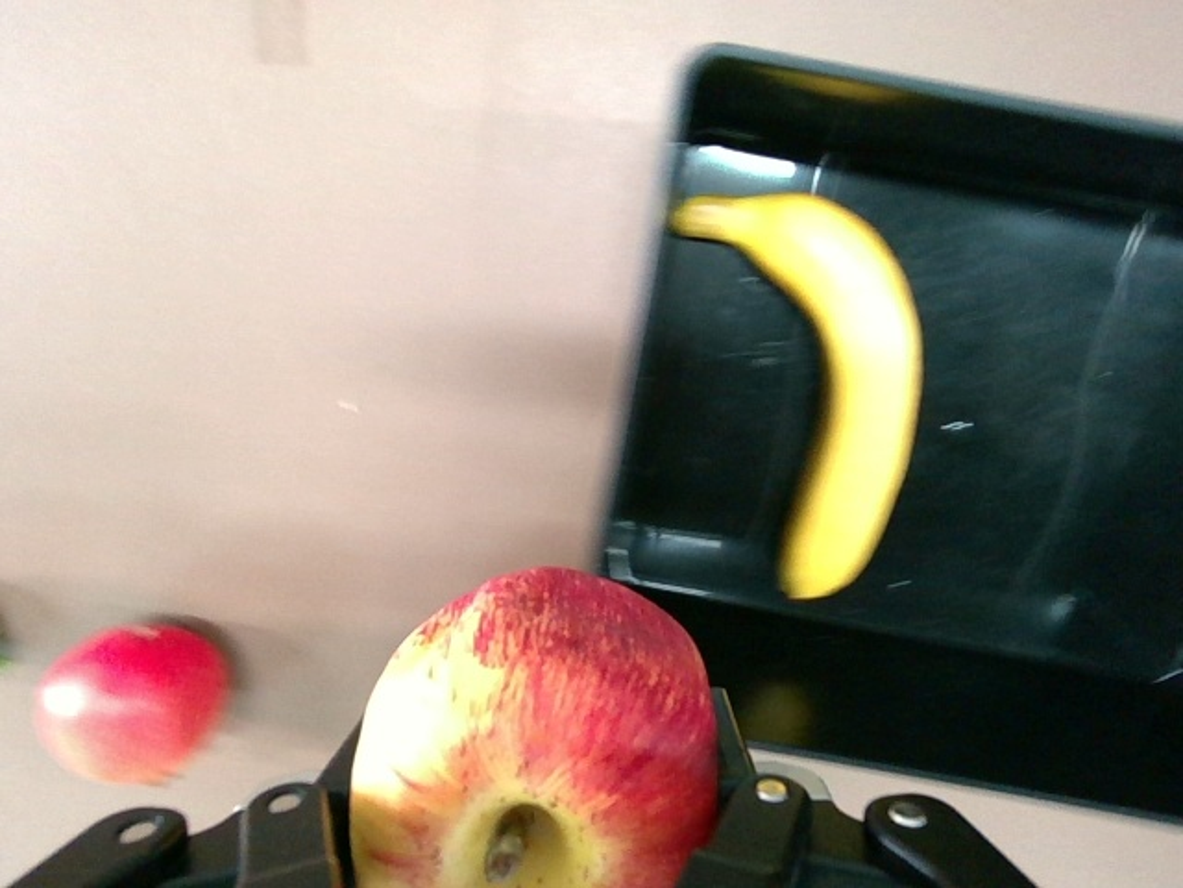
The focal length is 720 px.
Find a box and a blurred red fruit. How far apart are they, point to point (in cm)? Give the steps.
Box: pixel (1036, 554), depth ≈ 35.5 cm
Blurred red fruit: pixel (132, 700), depth ≈ 34.3 cm
Gap in the image plane ≈ 45.0 cm
Depth gap = 35.5 − 34.3 = 1.2 cm
Straight-line distance = √(gap in the image plane² + depth gap²) = √(45.0² + 1.2²) = 45.0 cm
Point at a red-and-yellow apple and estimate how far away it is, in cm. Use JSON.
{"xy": [538, 713], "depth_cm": 11.2}
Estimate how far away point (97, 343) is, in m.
0.352
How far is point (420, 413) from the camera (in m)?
0.354
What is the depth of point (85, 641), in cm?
40.7
